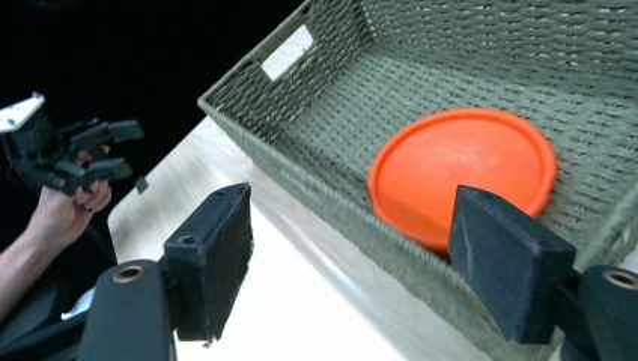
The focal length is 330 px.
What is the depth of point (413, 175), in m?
0.302
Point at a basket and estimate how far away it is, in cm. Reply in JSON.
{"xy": [404, 60], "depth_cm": 42.6}
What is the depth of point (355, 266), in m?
0.299
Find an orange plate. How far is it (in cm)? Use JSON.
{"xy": [474, 146], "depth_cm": 29.3}
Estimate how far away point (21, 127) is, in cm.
37.3
